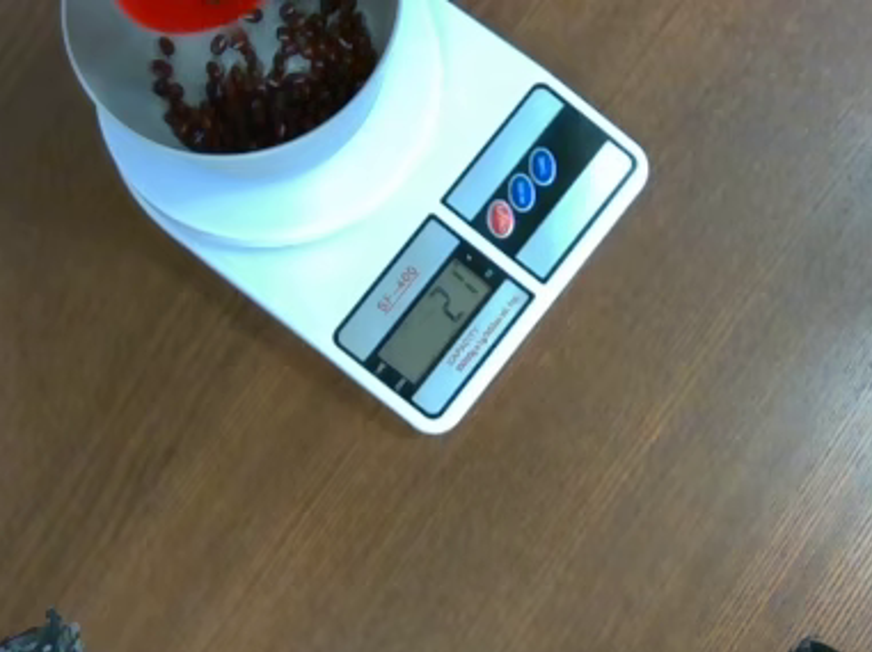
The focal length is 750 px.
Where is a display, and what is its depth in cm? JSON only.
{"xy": [456, 293], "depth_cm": 31.2}
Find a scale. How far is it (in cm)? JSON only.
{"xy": [410, 248], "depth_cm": 30.9}
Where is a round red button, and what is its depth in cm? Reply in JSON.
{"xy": [497, 216], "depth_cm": 31.2}
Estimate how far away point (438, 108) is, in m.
0.31
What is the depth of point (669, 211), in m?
0.33
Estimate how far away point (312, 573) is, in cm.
31.9
